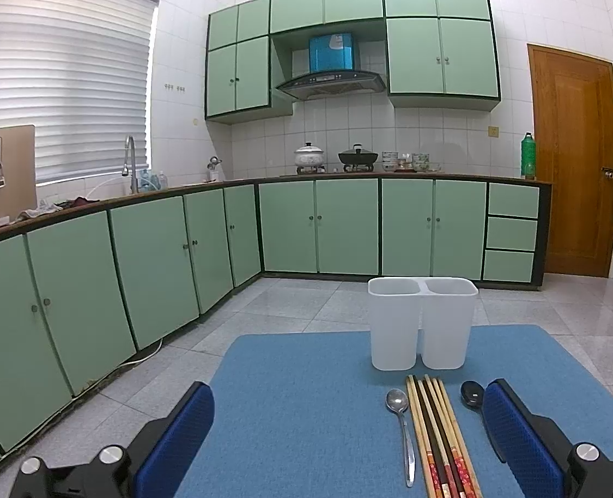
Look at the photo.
Between the point at (x=466, y=290) and the point at (x=268, y=261), the object deeper in the scene is the point at (x=268, y=261).
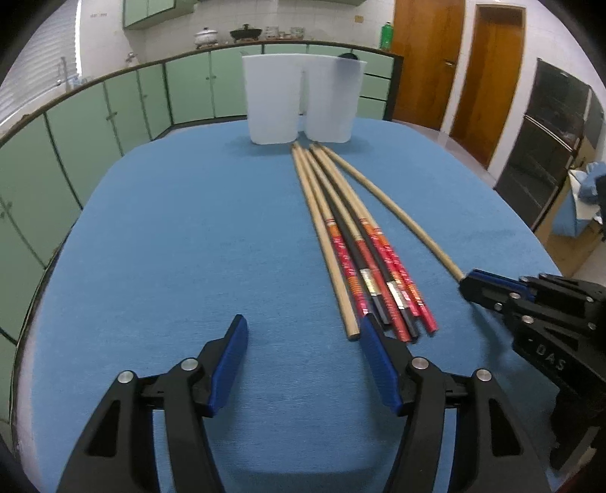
Between the point at (x=194, y=231) and the point at (x=426, y=113), the object deeper in the scene is the point at (x=426, y=113).
